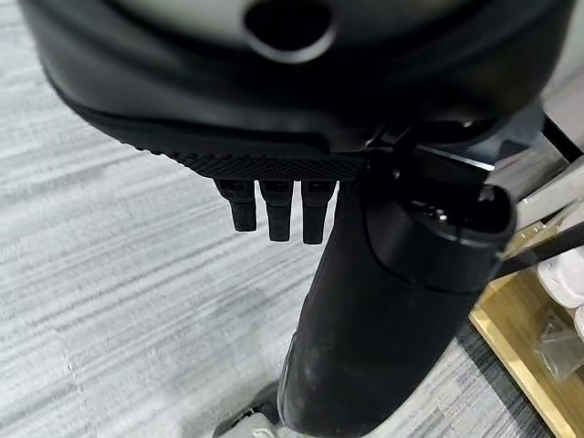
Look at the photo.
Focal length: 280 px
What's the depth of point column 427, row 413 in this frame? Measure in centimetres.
roughly 57 cm

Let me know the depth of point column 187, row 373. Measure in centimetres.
roughly 52 cm

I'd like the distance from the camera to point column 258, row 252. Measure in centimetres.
roughly 63 cm

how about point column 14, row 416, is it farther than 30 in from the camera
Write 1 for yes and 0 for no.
0

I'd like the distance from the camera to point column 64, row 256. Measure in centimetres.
roughly 55 cm

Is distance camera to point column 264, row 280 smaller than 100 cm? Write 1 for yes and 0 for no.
1

